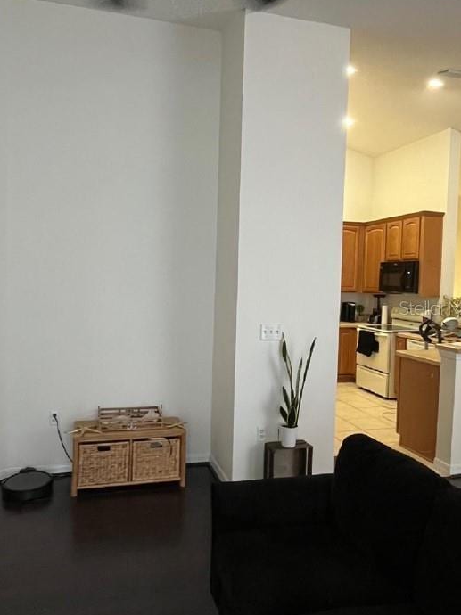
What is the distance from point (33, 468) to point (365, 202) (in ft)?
20.2

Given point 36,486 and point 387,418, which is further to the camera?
point 387,418

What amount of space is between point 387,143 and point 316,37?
391 cm

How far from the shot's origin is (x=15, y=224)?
11.4 feet

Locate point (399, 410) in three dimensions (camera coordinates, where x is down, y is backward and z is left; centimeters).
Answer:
(94, -459, -154)

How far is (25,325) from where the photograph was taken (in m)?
3.53

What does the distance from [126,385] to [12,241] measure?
4.28ft

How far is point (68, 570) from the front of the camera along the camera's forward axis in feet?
8.07

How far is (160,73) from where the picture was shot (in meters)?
3.69

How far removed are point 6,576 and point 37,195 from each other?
7.75 ft

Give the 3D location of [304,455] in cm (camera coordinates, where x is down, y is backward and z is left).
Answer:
(97, -328, -48)

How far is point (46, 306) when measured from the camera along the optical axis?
3.56 metres

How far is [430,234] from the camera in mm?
6129

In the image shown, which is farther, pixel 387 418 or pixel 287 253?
pixel 387 418

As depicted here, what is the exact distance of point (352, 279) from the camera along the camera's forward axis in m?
7.61

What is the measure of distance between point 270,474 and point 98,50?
124 inches

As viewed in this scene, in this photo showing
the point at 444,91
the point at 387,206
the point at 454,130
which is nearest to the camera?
the point at 444,91

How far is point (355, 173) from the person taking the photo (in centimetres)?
772

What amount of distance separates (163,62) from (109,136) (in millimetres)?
693

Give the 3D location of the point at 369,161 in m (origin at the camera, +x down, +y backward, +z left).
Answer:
(-2.25, -7.78, -2.15)

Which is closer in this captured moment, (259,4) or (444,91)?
(259,4)

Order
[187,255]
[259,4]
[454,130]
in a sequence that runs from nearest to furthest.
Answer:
[259,4] → [187,255] → [454,130]

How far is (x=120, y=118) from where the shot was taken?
3631mm
